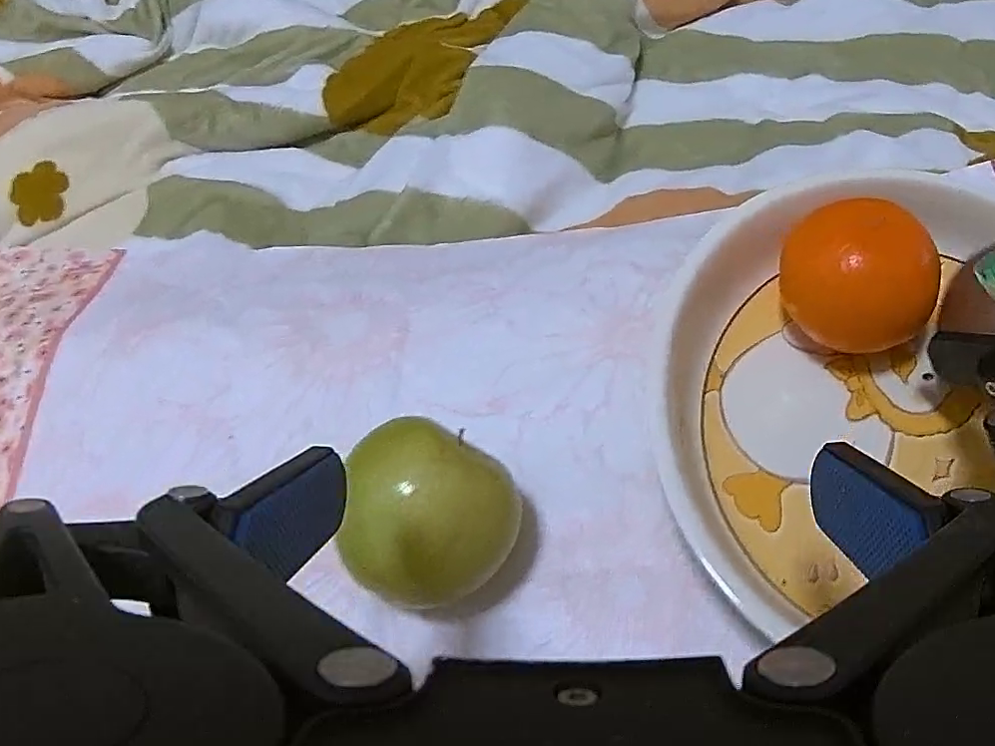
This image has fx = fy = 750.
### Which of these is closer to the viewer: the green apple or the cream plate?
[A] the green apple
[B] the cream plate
A

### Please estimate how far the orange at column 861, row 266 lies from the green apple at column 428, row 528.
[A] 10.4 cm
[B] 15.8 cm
B

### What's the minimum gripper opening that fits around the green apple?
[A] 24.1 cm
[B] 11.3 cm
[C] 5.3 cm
C

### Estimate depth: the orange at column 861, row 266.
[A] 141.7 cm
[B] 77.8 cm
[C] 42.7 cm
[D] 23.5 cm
D

